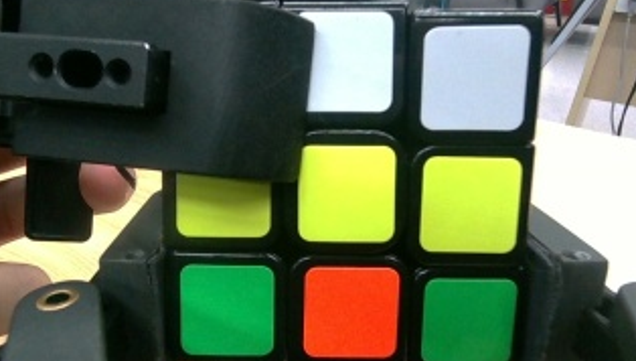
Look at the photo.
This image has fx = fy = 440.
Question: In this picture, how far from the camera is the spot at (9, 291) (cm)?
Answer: approximately 11.4 cm

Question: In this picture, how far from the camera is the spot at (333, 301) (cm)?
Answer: approximately 7.4 cm

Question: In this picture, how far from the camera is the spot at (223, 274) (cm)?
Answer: approximately 7.3 cm

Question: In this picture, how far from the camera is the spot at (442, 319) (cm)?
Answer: approximately 7.6 cm

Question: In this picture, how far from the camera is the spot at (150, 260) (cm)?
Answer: approximately 7.0 cm

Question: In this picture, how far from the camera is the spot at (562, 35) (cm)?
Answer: approximately 147.0 cm

